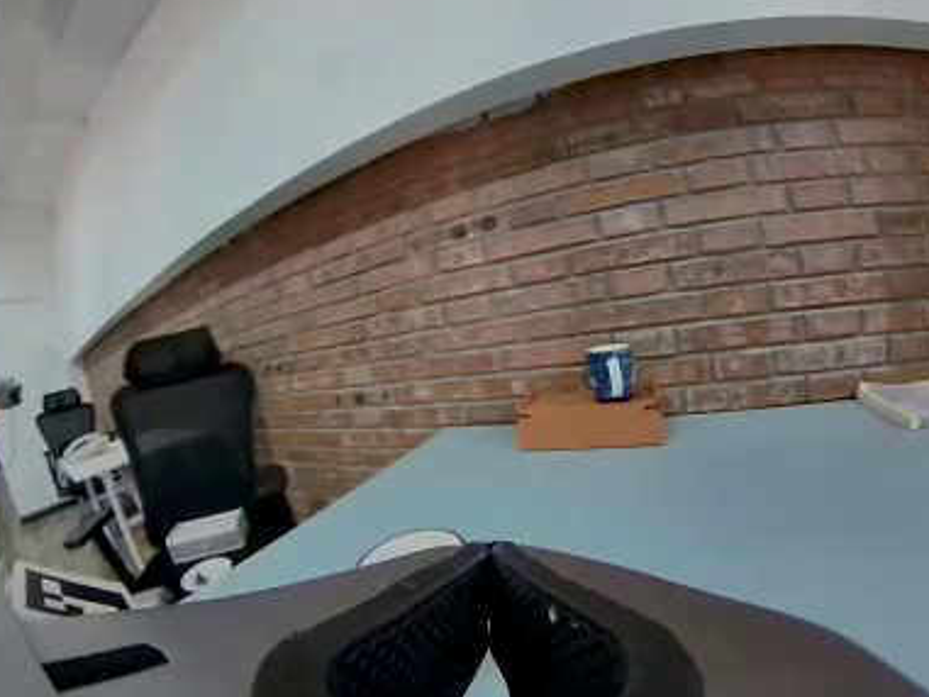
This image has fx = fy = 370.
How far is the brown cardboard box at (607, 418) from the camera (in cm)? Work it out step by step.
Real size: about 23.4 cm
Edges: (517, 421), (661, 417)
Apparent size = sqrt((661 - 517)^2 + (421 - 417)^2) = 144 px
Distance = focal length * real size / apparent size = 370 * 23.4 / 144 = 60.1 cm
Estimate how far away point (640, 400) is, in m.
0.558
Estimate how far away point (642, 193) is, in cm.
61.5
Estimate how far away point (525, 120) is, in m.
0.667
